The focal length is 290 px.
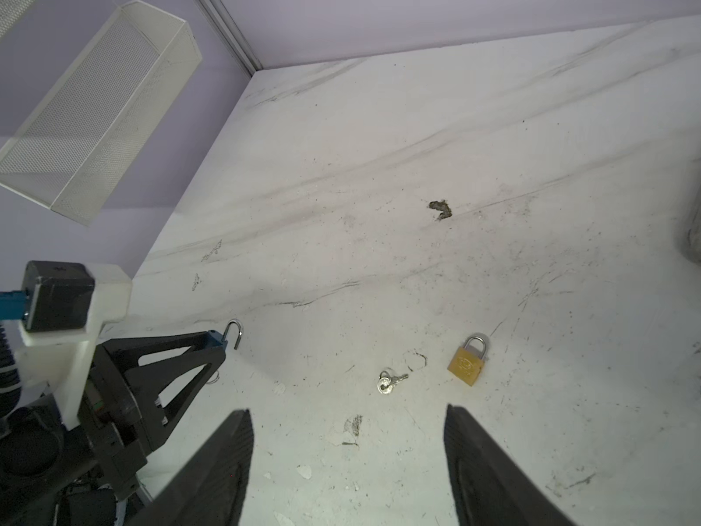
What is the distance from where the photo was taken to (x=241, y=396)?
0.370 m

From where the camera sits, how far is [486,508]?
0.244ft

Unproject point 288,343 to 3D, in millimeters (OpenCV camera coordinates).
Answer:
(-79, 94, 371)

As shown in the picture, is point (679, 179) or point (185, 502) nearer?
point (185, 502)

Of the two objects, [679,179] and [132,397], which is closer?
[132,397]

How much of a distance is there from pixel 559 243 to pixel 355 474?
291mm

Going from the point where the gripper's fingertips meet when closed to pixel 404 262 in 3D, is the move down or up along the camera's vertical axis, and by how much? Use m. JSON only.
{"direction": "up", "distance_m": 0.049}

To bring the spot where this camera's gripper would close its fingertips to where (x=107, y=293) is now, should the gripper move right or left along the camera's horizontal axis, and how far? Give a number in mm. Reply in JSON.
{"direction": "left", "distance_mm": 146}

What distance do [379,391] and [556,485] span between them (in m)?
0.153

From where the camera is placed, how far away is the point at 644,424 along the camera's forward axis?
8.99 inches

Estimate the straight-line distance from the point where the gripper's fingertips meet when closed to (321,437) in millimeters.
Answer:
252

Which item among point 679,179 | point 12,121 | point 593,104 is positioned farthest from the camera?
point 12,121

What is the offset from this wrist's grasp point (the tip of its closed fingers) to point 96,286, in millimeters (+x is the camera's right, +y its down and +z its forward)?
(-148, -35, 76)

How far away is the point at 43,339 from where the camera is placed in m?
0.159

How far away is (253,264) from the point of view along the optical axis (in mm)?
448

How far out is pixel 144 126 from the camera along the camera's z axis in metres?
0.440

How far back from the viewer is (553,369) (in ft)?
0.857

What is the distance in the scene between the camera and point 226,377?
0.389 meters

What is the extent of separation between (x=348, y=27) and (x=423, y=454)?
2.060 ft

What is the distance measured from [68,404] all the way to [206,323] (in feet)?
0.852

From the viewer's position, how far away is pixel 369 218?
1.300 ft

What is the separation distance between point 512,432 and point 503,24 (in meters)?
0.502

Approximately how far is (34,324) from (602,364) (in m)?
0.392

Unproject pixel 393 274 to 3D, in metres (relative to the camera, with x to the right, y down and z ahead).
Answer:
(0.050, 0.012, 0.352)

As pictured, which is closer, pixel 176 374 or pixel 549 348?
pixel 176 374

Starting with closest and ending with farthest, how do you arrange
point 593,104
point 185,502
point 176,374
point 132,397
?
1. point 185,502
2. point 132,397
3. point 176,374
4. point 593,104

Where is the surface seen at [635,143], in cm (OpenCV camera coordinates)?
(28.9, -11.4, 30.3)
